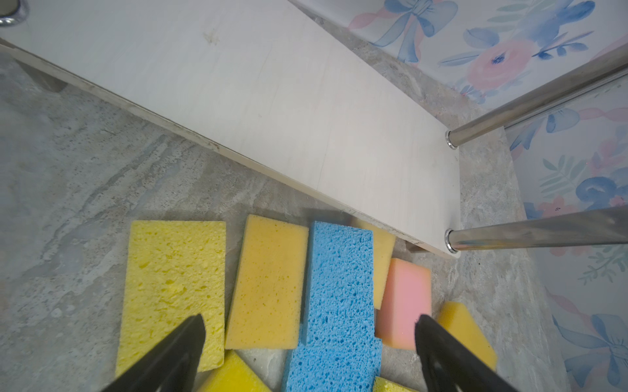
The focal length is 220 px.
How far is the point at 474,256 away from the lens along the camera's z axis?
1.413 feet

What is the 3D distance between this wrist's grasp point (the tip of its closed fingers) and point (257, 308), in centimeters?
13.3

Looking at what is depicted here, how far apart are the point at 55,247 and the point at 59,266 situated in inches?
0.56

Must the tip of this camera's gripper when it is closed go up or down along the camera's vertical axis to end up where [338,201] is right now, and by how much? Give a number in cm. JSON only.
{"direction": "up", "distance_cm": 5.1}

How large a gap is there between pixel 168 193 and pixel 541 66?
32.00 inches

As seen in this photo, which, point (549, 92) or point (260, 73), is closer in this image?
point (260, 73)

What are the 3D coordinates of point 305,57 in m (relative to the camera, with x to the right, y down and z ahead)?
(-0.003, -0.156, 0.253)

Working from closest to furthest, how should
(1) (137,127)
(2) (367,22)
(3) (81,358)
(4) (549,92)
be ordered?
(3) (81,358) → (1) (137,127) → (4) (549,92) → (2) (367,22)

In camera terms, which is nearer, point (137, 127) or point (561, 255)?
point (137, 127)

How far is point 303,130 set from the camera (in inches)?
9.16

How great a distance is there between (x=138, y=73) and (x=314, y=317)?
251 mm

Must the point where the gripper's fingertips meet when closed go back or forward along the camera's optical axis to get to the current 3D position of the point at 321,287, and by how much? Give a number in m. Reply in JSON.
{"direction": "forward", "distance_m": 0.141}

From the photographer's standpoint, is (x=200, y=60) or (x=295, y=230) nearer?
(x=200, y=60)

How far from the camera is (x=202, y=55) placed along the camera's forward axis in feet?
0.64

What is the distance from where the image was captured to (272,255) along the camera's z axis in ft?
0.75

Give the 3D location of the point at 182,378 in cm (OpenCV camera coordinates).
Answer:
(-4.6, 6.0, 7.9)

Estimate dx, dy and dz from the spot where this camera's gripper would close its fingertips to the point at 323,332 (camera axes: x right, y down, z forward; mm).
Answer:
(16, 74, 130)

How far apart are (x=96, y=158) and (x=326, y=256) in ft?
0.77

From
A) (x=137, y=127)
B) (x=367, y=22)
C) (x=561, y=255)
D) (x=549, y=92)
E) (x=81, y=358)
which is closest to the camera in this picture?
(x=81, y=358)

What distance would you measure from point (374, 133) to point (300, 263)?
179mm

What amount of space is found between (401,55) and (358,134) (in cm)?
35.0

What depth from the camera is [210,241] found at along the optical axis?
0.684 ft

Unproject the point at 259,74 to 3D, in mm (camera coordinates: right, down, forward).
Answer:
(-49, -119, 219)

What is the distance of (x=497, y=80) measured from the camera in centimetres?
56.0

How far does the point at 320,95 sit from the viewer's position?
253 millimetres

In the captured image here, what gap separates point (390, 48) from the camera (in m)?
0.47

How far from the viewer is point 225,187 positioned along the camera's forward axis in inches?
9.54
